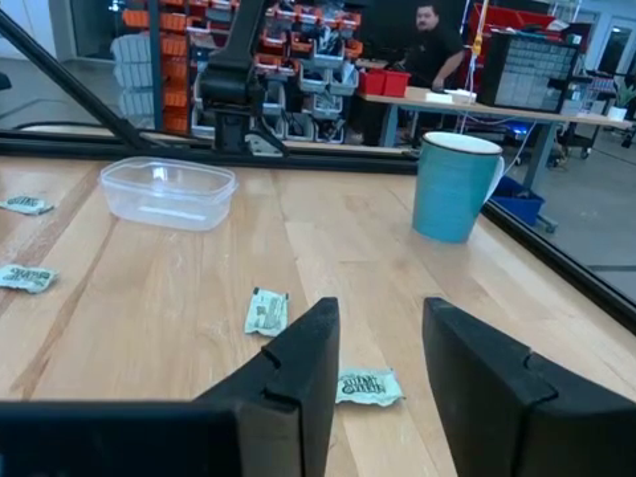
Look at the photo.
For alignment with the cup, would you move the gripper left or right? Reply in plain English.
That's right.

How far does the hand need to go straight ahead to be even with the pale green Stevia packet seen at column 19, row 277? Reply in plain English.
Roughly 22.6cm ahead of the tips.

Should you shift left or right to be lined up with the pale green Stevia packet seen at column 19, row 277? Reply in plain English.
Pretty sure it's left.

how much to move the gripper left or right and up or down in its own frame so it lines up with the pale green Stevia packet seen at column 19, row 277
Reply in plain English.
The gripper should go 27.8cm left and 9.8cm down.

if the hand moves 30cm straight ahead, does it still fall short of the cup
Yes.

